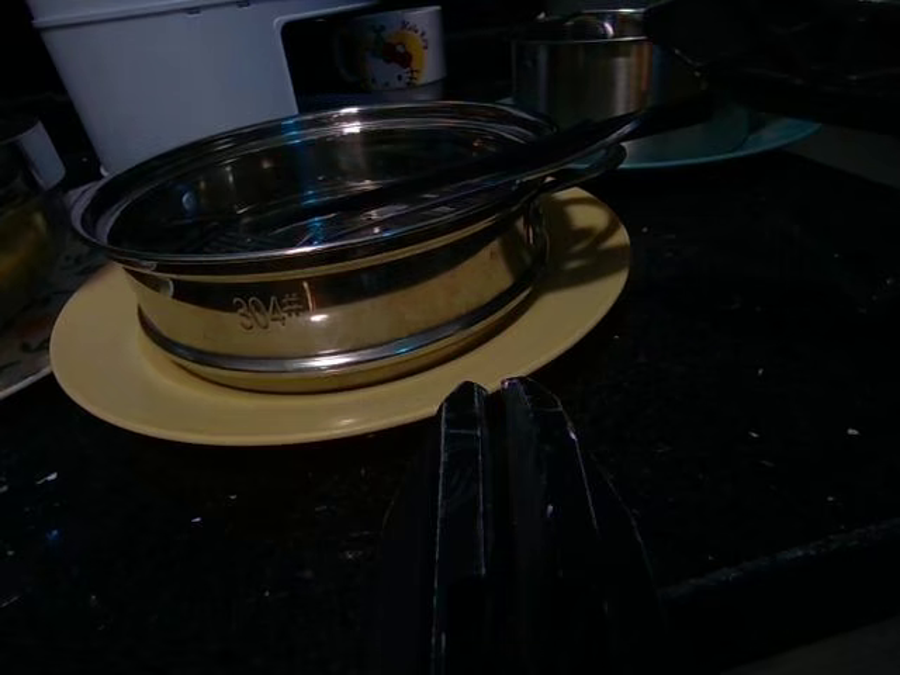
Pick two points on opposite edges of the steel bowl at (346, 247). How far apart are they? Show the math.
Actual size ≈ 13.7 cm
Edges: (134, 290), (538, 209)
Size in pixels = sqrt((538 - 134)^2 + (290 - 209)^2) = 412 px
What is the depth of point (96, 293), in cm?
23.2
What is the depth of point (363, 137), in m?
0.26
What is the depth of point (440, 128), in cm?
25.8
